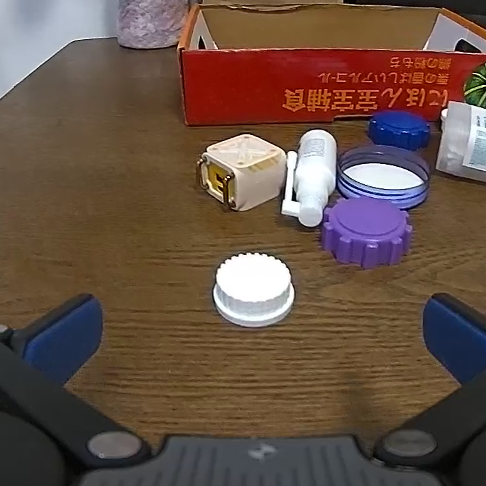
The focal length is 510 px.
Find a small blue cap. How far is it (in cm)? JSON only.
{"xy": [397, 129], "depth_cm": 41.1}
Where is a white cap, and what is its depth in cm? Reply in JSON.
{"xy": [254, 289], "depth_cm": 24.4}
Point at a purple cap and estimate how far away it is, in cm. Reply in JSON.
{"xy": [366, 230], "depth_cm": 28.4}
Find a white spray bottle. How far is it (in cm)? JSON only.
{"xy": [312, 173], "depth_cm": 32.7}
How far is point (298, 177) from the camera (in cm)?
32.7
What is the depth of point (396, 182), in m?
0.361
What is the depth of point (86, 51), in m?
0.703
